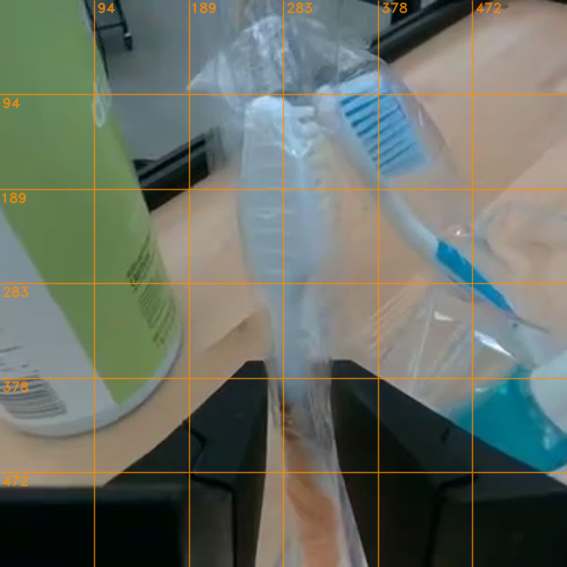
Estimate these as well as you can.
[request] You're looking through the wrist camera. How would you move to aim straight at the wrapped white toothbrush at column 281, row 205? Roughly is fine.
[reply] left: 0 cm / up: 4 cm
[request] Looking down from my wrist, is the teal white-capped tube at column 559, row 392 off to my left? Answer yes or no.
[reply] no
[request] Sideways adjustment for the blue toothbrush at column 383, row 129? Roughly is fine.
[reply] right: 2 cm
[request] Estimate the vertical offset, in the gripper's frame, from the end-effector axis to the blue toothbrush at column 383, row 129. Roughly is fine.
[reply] up: 5 cm
